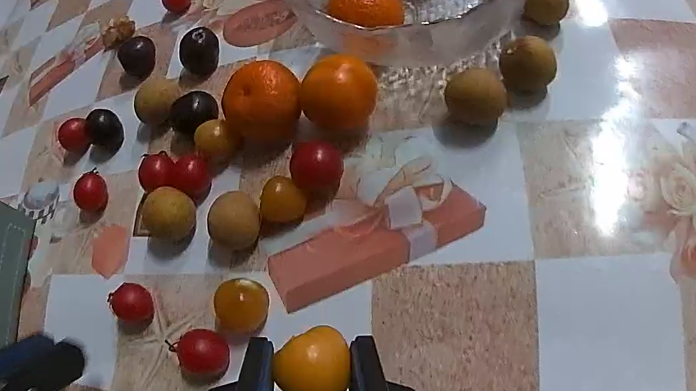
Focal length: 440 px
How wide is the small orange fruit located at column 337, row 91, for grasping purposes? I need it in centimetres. ~3.3 centimetres
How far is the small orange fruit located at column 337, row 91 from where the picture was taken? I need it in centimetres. ~17.9 centimetres
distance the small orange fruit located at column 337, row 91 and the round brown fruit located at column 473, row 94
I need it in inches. ~2.2 inches
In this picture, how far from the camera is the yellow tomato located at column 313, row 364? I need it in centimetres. ~10.8 centimetres
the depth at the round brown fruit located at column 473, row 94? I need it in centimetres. ~16.6 centimetres
